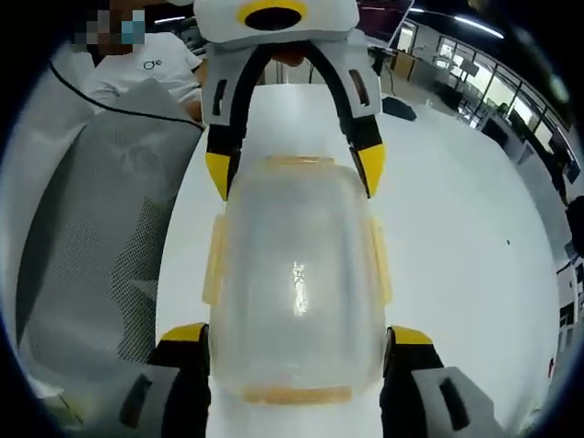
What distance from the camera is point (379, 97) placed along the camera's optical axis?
3.92 inches

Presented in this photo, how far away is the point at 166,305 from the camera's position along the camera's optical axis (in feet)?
0.535

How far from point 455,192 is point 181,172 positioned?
1.558ft

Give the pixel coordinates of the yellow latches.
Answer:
(378, 260)

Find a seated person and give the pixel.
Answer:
[150, 67]

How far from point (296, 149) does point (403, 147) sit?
0.204 m

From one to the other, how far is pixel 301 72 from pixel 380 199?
7.635ft

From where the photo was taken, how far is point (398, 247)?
199 millimetres

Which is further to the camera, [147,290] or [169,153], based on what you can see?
[169,153]

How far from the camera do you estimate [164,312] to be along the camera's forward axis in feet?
0.520

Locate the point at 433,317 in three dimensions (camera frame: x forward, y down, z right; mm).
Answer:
(154, 108, 160)

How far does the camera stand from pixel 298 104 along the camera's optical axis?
0.367 meters

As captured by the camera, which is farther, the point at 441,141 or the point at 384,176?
the point at 441,141

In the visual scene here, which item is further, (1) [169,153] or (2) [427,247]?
(1) [169,153]

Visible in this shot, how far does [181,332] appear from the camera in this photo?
0.078 metres

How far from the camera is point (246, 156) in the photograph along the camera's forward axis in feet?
0.898

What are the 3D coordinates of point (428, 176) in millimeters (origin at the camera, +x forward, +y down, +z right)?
(266, -78, 232)

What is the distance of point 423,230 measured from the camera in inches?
8.33
